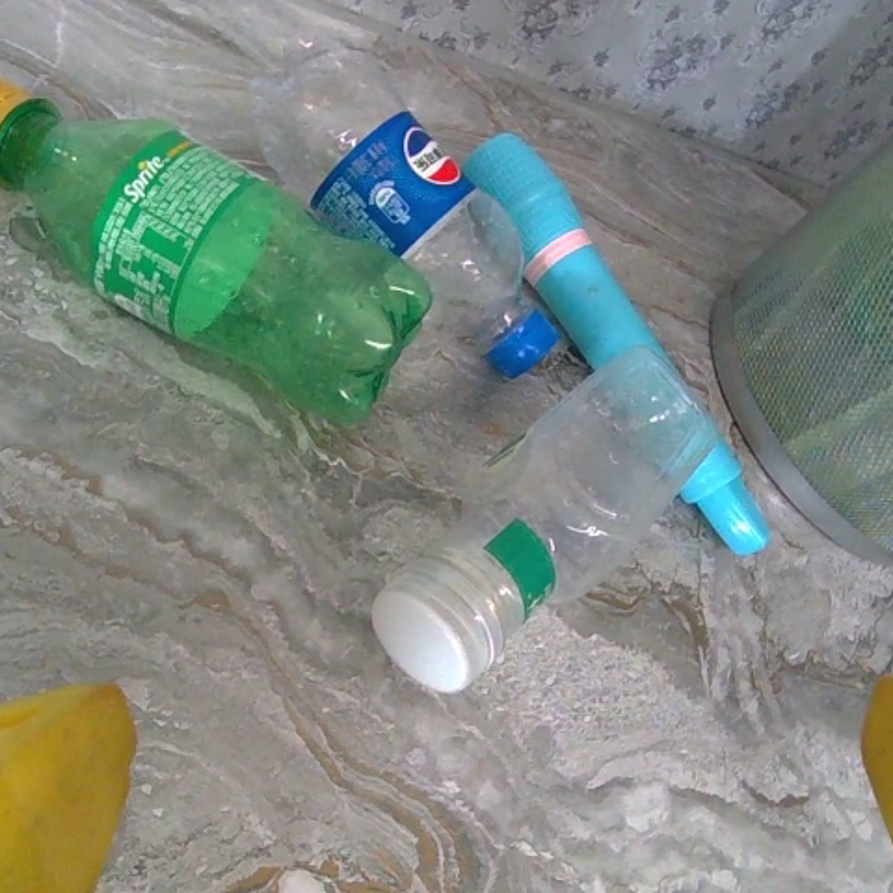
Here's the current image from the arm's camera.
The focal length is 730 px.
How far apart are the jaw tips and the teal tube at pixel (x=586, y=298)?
I estimate 279 millimeters.
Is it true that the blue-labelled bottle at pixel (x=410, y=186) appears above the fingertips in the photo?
Yes.
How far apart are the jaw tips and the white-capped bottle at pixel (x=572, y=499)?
I estimate 159 millimeters.
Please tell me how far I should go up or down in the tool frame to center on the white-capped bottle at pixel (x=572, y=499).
You'd move 51 millimeters down.
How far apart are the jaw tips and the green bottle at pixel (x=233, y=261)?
I estimate 178 millimeters.
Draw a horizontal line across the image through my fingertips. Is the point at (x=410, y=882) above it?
No.
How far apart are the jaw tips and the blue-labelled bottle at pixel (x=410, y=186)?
I estimate 234 millimeters.
